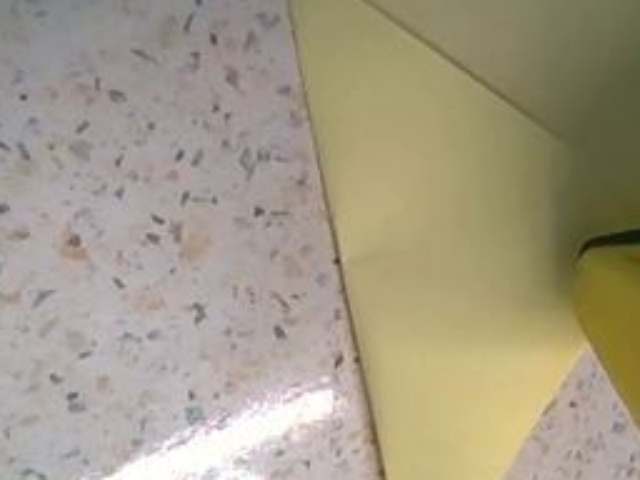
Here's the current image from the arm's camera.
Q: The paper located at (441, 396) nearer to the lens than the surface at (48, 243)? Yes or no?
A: No
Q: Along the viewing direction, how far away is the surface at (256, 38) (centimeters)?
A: Around 17.1 centimeters
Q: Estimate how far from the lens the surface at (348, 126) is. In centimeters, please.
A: Around 18.2 centimeters
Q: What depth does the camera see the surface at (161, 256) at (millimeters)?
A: Around 167 millimeters
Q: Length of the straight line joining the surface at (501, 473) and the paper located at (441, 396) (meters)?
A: Around 0.029 meters
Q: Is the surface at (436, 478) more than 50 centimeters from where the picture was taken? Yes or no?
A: No
